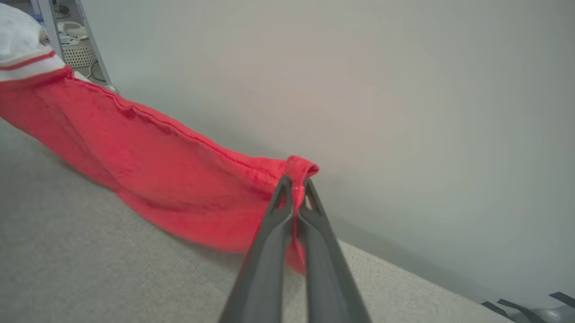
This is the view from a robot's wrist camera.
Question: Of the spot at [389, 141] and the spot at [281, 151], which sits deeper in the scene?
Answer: The spot at [281, 151] is further.

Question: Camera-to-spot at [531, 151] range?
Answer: It's about 24.9 centimetres away.

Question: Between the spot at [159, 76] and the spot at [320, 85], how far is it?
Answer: roughly 37.2 centimetres

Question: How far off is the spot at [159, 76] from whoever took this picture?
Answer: The depth is 48.2 centimetres.

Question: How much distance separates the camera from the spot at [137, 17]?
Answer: Roughly 41.4 centimetres from the viewpoint.

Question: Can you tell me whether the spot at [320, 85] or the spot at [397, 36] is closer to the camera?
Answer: The spot at [397, 36] is nearer.

